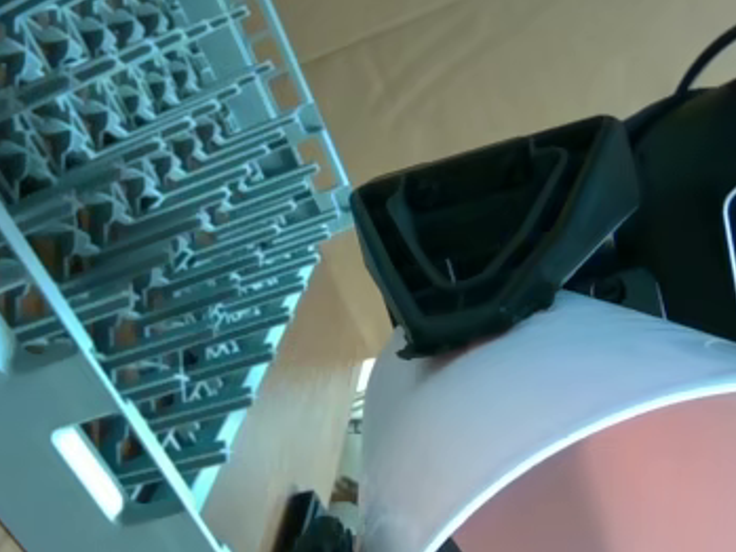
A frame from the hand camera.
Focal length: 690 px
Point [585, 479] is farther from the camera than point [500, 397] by 0.05 meters.
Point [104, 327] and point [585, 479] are 0.38 meters apart.
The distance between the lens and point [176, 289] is 0.52 meters.
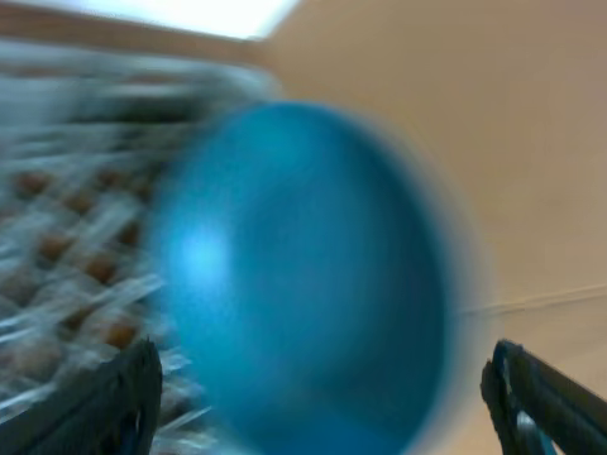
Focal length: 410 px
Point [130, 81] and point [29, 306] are 0.18 meters apart.
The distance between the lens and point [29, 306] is 0.29 meters.
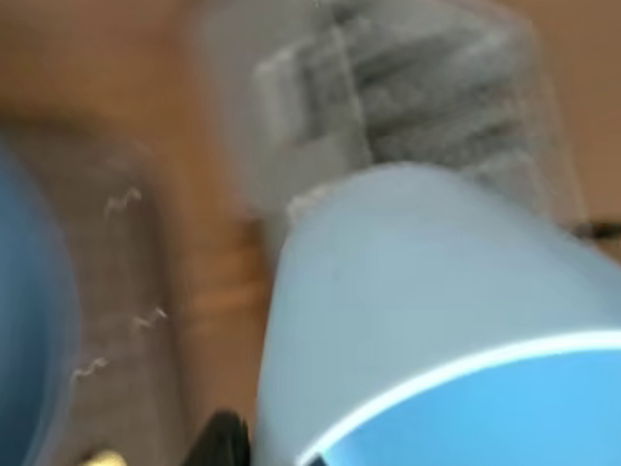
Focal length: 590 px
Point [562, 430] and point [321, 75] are 0.29 meters apart.
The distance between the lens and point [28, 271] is 0.25 meters.
